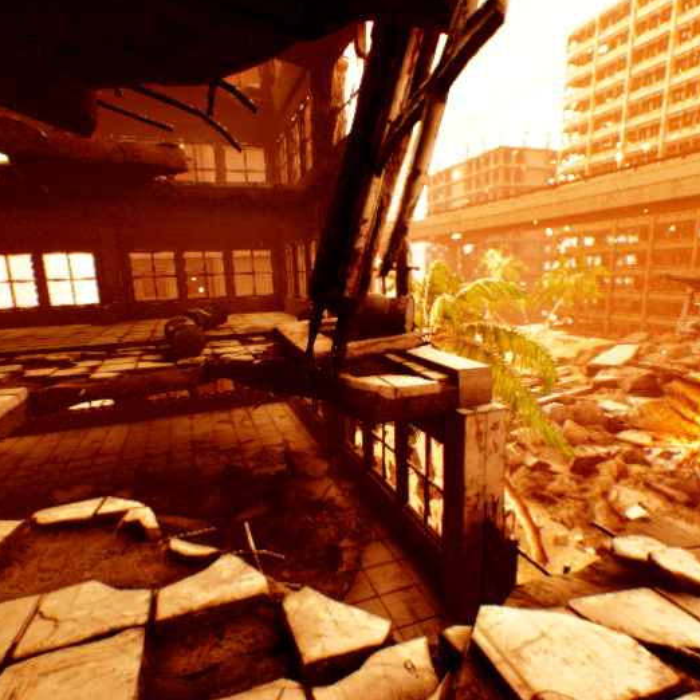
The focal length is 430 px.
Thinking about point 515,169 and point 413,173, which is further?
point 515,169

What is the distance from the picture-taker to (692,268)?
49742mm

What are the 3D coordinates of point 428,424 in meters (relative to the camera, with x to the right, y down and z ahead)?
(1.05, 1.01, 5.81)

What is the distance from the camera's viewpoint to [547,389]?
50.1ft

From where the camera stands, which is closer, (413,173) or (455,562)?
(413,173)

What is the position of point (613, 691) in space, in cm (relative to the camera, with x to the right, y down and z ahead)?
(80, 104, 132)

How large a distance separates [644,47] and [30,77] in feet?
234

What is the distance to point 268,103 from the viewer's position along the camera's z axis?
11.9 m

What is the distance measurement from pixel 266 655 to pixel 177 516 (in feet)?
15.4

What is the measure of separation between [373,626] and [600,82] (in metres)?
74.9

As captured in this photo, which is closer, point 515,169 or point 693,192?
point 693,192

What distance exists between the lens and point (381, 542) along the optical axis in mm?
6707

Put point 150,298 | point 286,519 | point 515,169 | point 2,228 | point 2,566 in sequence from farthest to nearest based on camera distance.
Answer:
1. point 515,169
2. point 150,298
3. point 2,228
4. point 286,519
5. point 2,566

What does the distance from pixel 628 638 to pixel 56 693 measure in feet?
6.73

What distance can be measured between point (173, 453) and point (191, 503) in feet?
13.7

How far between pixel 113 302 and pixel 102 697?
1222 cm

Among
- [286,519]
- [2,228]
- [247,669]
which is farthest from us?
[2,228]

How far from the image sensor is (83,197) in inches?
294

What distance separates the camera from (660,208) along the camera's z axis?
4429 centimetres

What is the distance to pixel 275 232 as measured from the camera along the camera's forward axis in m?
13.3

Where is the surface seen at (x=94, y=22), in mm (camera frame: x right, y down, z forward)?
(-1014, -1296, 1690)

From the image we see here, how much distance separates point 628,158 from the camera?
59584mm

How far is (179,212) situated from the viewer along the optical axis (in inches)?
387
